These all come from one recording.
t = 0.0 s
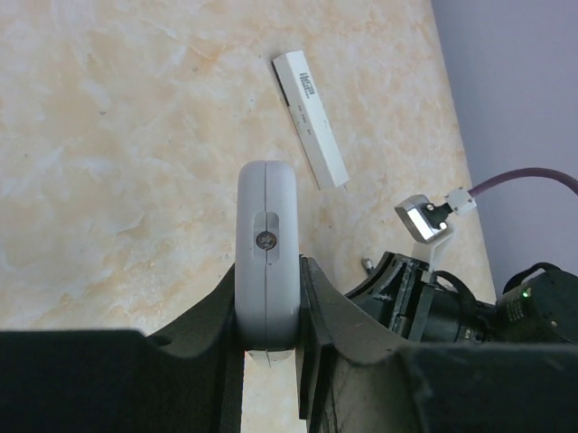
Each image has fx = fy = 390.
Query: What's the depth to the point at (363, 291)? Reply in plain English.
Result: Estimated at 37.0 cm.
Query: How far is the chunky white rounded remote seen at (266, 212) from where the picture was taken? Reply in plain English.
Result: Approximately 10.5 cm.
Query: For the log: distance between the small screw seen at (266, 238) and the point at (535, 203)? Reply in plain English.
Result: Straight line: 77.0 cm.
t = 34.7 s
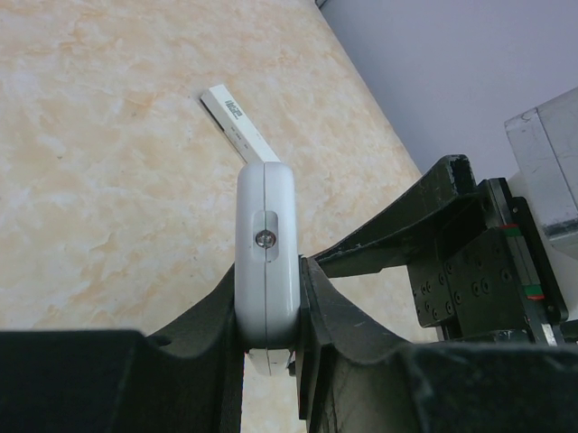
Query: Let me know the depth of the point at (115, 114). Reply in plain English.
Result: 40.5 cm.
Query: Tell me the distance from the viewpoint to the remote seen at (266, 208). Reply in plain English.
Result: 10.6 cm from the camera.
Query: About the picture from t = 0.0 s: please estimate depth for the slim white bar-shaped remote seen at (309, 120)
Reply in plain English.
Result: It's 41.9 cm away.
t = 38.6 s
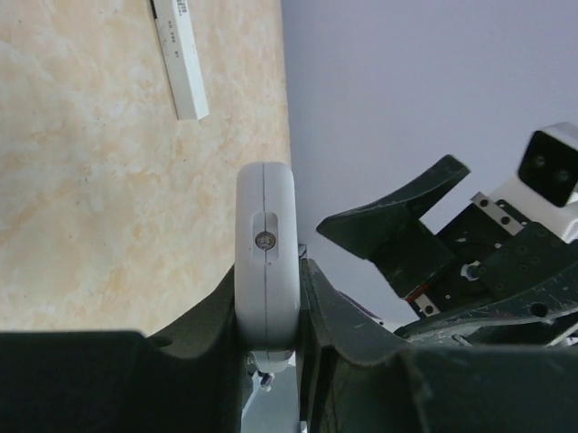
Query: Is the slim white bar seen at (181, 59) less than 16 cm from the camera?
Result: No
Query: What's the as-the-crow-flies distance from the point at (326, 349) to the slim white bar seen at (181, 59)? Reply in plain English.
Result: It's about 37.8 cm.
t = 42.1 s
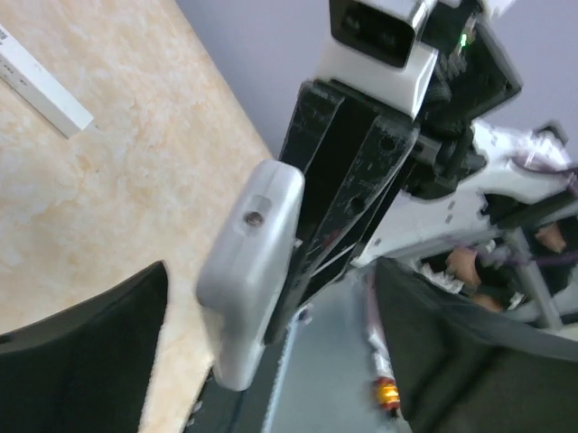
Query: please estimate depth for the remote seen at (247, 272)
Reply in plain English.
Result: 10.2 cm or so.
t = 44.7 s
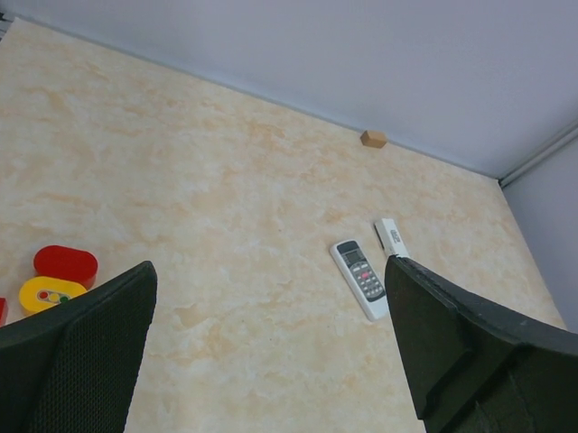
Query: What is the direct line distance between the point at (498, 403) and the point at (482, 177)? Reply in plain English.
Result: Best guess: 104.5 cm.
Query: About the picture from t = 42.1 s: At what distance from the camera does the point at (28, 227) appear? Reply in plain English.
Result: About 34.3 cm.
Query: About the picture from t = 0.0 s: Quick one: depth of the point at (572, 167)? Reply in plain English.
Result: 67.3 cm or so.
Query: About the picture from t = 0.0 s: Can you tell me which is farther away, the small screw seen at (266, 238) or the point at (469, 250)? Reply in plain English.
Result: the point at (469, 250)
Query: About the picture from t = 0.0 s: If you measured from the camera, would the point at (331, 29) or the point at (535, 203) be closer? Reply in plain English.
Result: Pretty sure it's the point at (331, 29).
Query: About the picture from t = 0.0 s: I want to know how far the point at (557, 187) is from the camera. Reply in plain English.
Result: The depth is 69.4 cm.
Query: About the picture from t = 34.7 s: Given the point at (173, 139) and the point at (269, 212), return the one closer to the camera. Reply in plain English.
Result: The point at (269, 212) is in front.
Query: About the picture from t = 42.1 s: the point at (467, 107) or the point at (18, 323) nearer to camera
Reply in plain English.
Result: The point at (467, 107), by the look of it.
